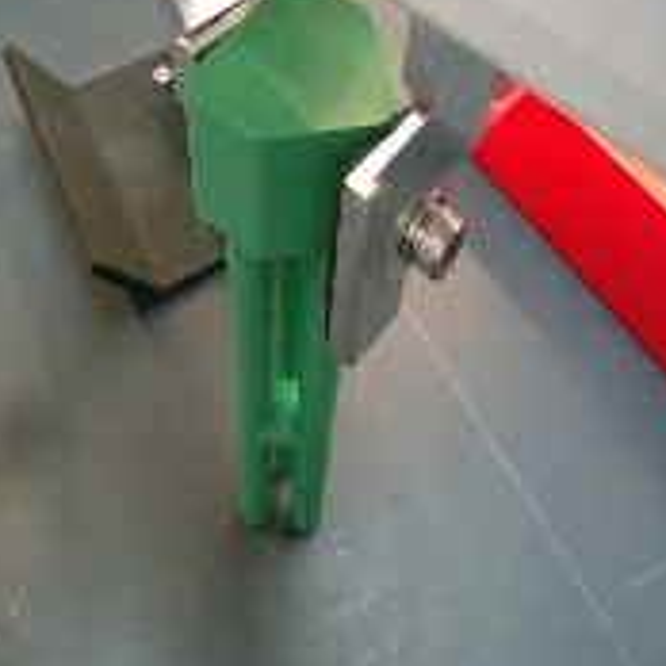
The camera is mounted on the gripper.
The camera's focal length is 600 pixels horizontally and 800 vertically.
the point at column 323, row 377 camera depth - 18 cm
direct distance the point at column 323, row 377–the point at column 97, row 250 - 12 cm
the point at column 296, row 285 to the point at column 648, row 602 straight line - 17 cm
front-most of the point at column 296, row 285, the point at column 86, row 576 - The point at column 296, row 285
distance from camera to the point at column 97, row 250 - 24 cm
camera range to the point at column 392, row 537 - 24 cm
